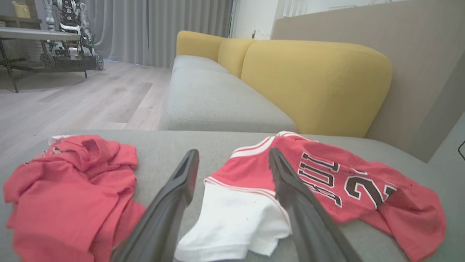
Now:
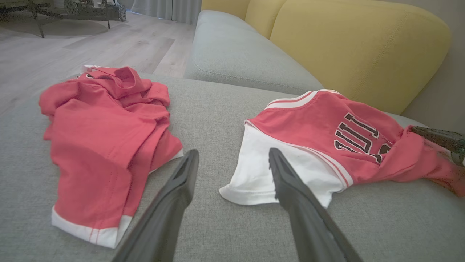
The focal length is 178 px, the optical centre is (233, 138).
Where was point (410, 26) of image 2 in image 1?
[354, 62]
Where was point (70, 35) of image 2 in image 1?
[45, 88]
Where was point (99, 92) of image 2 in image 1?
[64, 169]
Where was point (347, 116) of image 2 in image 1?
[303, 156]
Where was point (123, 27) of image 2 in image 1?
[100, 75]
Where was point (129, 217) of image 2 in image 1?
out of view
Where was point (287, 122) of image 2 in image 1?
[250, 169]
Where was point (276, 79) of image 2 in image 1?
[247, 118]
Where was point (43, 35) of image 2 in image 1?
[16, 90]
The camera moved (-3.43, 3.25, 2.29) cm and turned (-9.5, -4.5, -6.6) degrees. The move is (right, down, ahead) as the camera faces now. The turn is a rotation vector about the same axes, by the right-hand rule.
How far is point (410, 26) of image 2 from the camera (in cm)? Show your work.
Match in image 1: (354, 62)
Lens distortion: too large to triangulate
Depth by eye ≈ 51.8 cm
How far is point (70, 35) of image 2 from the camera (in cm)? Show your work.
Match in image 1: (45, 88)
Lens distortion: too large to triangulate
Depth by eye ≈ 149.4 cm
